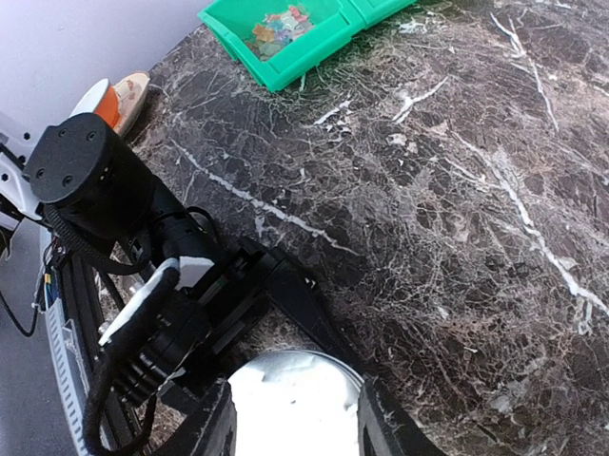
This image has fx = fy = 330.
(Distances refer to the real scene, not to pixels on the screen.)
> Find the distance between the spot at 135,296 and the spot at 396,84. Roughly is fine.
27 cm
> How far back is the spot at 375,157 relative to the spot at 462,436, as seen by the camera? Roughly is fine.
10 cm
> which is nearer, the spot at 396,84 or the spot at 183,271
the spot at 183,271
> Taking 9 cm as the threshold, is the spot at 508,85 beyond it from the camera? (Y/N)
Y
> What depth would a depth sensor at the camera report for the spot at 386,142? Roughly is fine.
25 cm
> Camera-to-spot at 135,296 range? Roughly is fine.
11 cm
